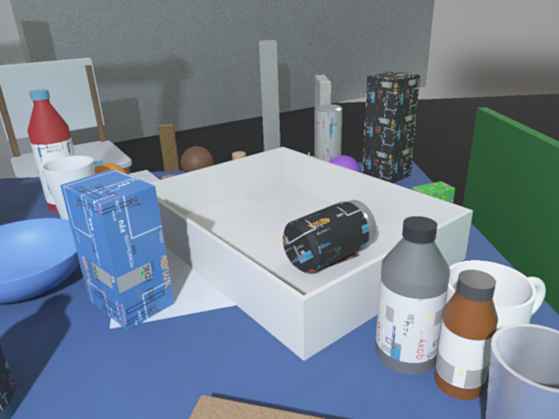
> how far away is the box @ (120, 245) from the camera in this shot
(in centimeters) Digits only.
47.8
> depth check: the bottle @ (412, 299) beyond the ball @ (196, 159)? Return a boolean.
false
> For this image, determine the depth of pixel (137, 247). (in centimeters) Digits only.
49.5
